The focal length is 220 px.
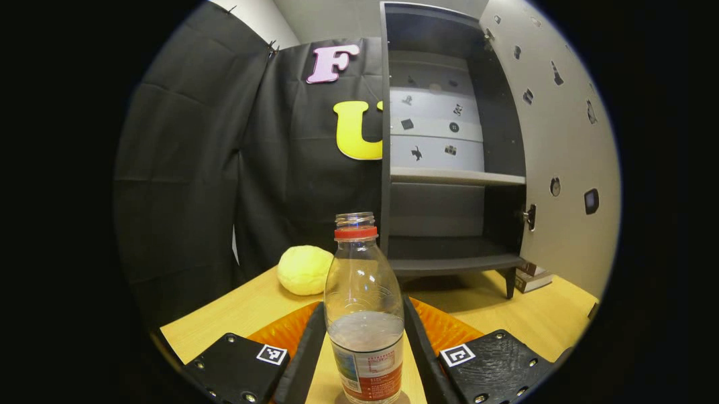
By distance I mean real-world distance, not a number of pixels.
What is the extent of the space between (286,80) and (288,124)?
1.175 ft

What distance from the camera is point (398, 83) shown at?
0.656 meters

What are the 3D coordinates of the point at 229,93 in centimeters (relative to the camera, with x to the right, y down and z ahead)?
(-72.1, -67.3, 86.5)

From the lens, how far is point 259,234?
3.153 feet

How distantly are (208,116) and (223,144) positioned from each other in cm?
18.8

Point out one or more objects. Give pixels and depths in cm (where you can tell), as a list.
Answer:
- dark cabinet (451,157): 64.4 cm
- wooden table (225,321): 31.5 cm
- yellow ball (304,269): 49.7 cm
- bottle (365,311)

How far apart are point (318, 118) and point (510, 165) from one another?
2.657ft

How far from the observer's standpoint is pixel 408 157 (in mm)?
663

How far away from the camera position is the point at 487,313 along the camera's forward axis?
1.142 feet

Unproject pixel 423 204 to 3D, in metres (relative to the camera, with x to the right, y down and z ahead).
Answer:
(0.208, 0.008, 0.671)

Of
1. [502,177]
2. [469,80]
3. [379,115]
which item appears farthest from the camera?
[379,115]

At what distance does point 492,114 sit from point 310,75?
926 millimetres

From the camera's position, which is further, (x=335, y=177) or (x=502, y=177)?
(x=335, y=177)

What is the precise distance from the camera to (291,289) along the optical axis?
1.583 ft

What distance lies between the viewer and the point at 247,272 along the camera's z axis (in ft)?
3.320

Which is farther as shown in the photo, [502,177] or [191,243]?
[191,243]

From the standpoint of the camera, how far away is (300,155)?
0.895 meters

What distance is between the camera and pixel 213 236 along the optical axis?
0.829m
